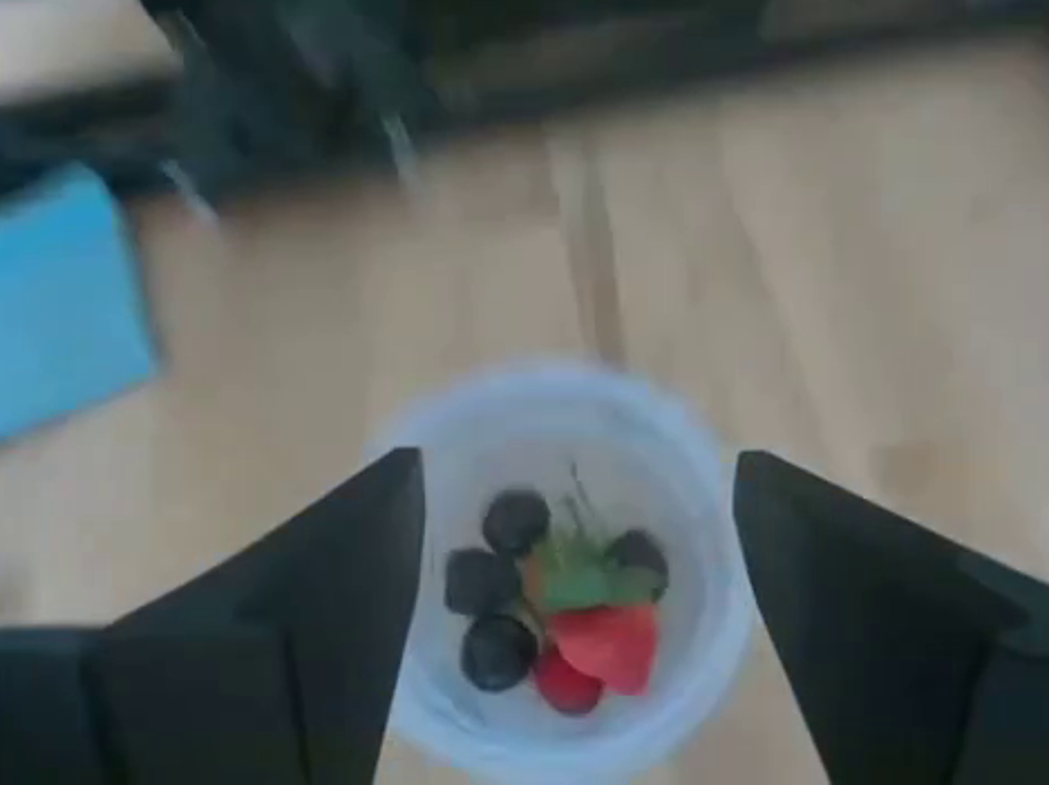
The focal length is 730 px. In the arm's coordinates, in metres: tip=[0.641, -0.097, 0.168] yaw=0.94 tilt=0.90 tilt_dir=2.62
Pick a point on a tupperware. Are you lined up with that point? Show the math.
Tupperware: at (564, 566)
Where the gripper would land if it went straight down: (592, 648)
Gap right in the picture: about -0.008 m
Gap up in the picture: about 0.029 m
Picture right, in the arm's axes = (cos(yaw), sin(yaw)) = (cos(0.94), sin(0.94)) = (0.590, 0.808)
Picture up, in the arm's axes = (-sin(yaw), cos(yaw)) = (-0.808, 0.590)
Move = gap right * picture right + gap up * picture up = -0.008 * (0.590, 0.808) + 0.029 * (-0.808, 0.590) = (-0.028, 0.011) m
New position = tip + move = (0.641, -0.097) + (-0.028, 0.011) = (0.613, -0.086) m
Distance to move = sqrt((-0.028)^2 + 0.011^2) = 0.030 m
Lined up (within 0.02 m)? 0.030 >= 0.02, so no
